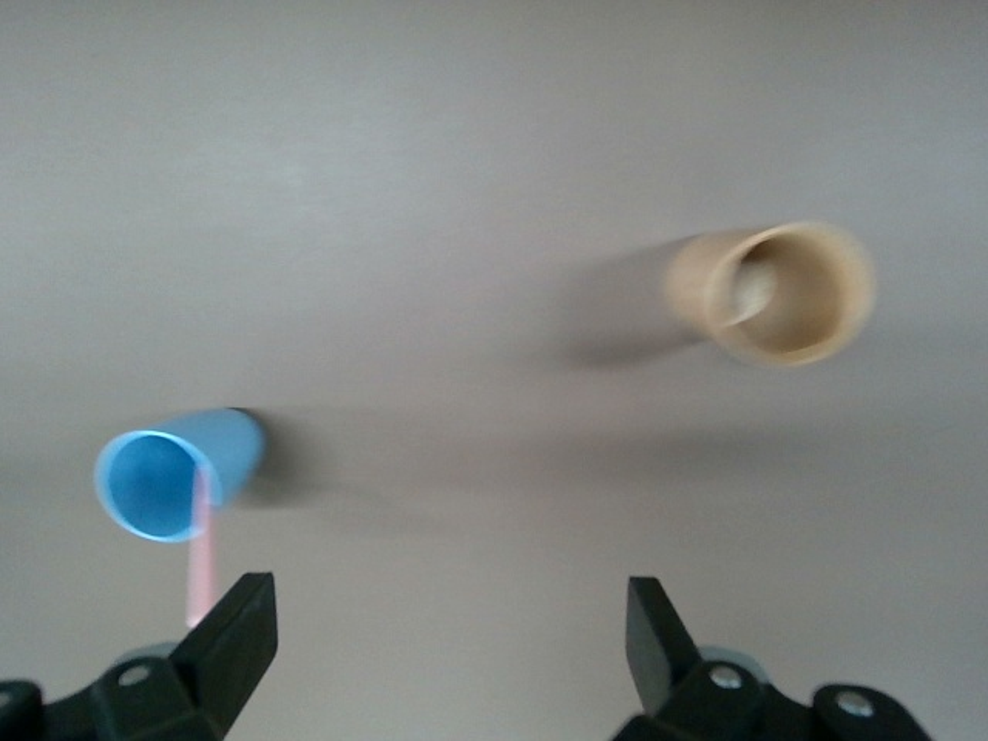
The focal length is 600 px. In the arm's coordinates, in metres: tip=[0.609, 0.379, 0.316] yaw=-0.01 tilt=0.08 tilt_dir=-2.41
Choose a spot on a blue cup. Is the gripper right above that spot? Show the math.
Blue cup: pixel (145, 466)
Where the gripper would land: (504, 380)
Offset right in the image ≈ -0.261 m
Offset up in the image ≈ -0.054 m
Image right, in the arm's axes = (cos(yaw), sin(yaw)) = (cos(-0.01), sin(-0.01)) = (1.000, -0.010)
Image up, in the arm's axes = (-sin(yaw), cos(yaw)) = (0.010, 1.000)
Move = offset right × image right + offset up × image up = -0.261 × (1.000, -0.010) + (-0.054) × (0.010, 1.000) = (-0.262, -0.051) m
Goal = tip + move = (0.609, 0.379) + (-0.262, -0.051) = (0.347, 0.328) m
Length of the move = √((-0.262)² + (-0.051)²) = 0.267 m
Lined up (within 0.02 m)? 0.267 ≥ 0.02, so no
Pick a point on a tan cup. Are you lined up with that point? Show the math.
Tan cup: pixel (780, 294)
Where the gripper would land: (504, 380)
Offset right in the image ≈ 0.198 m
Offset up in the image ≈ 0.069 m
Image right, in the arm's axes = (cos(yaw), sin(yaw)) = (cos(-0.01), sin(-0.01)) = (1.000, -0.010)
Image up, in the arm's axes = (-sin(yaw), cos(yaw)) = (0.010, 1.000)
Move = offset right × image right + offset up × image up = 0.198 × (1.000, -0.010) + 0.069 × (0.010, 1.000) = (0.199, 0.067) m
Goal = tip + move = (0.609, 0.379) + (0.199, 0.067) = (0.808, 0.446) m
Length of the move = √(0.199² + 0.067²) = 0.210 m
Lined up (within 0.02 m)? 0.210 ≥ 0.02, so no
